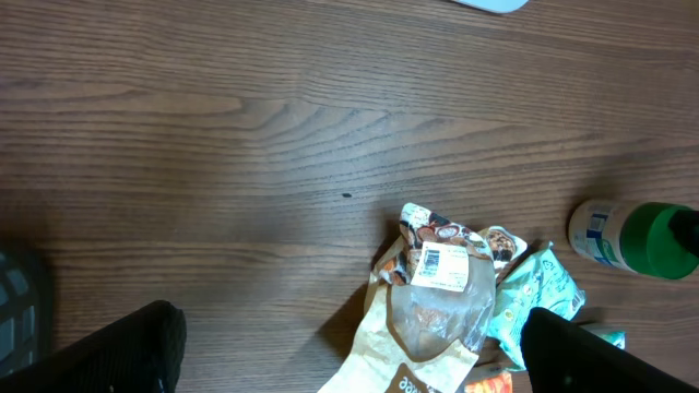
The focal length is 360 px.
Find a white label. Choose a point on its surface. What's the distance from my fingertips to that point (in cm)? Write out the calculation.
Where the fingertips would meet: at (347, 322), depth ≈ 9.5 cm
White label: at (442, 260), depth ≈ 29.0 cm
Ahead = object depth - fingertip depth = 29.0 - 9.5 = 19.5 cm
Right of the fingertips ≈ 7.6 cm
Down from the fingertips ≈ 1.8 cm
Total distance = sqrt(ahead^2 + right^2 + down^2) = sqrt(19.5^2 + 7.6^2 + 1.8^2) = 21.0 cm
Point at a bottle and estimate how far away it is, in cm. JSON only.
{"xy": [639, 239], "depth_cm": 30.2}
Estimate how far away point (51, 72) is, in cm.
27.0
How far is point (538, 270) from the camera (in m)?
0.348
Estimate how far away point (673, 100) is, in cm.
40.0
